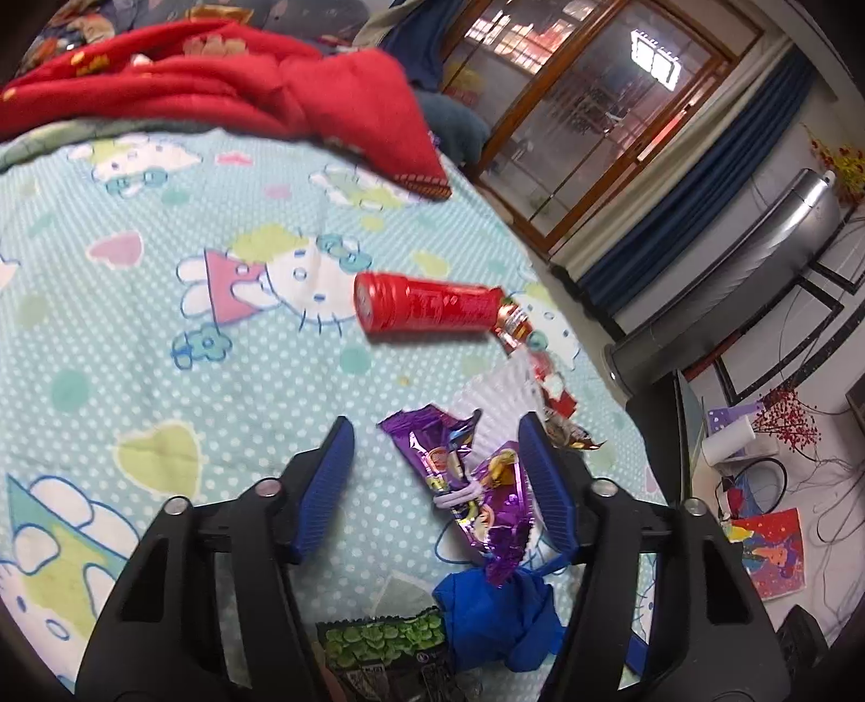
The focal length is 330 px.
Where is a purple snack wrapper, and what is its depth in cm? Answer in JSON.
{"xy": [465, 476], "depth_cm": 12.4}
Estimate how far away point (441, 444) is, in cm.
13.4
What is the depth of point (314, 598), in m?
0.087
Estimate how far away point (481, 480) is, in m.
0.123
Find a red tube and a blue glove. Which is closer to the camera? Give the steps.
Red tube: at (422, 308), depth ≈ 17.8 cm
Blue glove: at (492, 615), depth ≈ 8.8 cm
Depths: 8.8 < 17.8
Closer to the camera: blue glove
